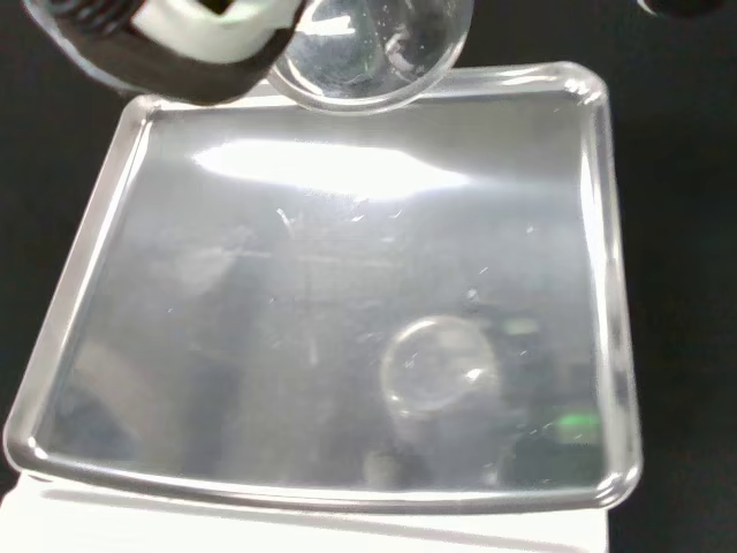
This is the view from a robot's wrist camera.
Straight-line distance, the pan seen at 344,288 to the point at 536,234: 6.5 cm.
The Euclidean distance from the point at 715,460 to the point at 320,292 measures 12.5 cm.
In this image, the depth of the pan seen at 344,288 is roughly 23.2 cm.
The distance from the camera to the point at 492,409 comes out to 20.2 cm.
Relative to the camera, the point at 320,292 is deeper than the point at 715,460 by 4.2 cm.
